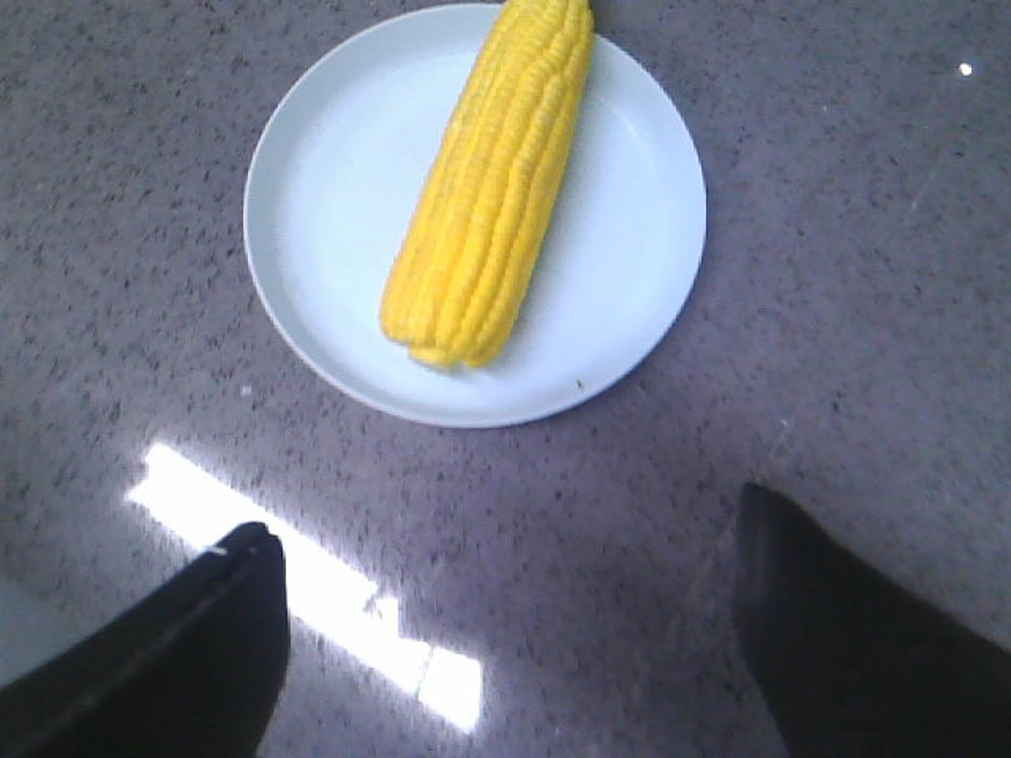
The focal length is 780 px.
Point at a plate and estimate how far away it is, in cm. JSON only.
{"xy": [349, 142], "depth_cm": 33.7}
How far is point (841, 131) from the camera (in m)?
0.343
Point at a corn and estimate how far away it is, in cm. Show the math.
Position in the image: (465, 264)
Edge pixels: (438, 156), (553, 200)
Apparent size = √((553 - 438)² + (200 - 156)²) = 123 px
True size ≈ 4.7 cm
Depth = focal length · true size / apparent size = 780 · 4.7 / 123 = 29.8 cm
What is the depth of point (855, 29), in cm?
35.5
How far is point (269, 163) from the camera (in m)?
0.321
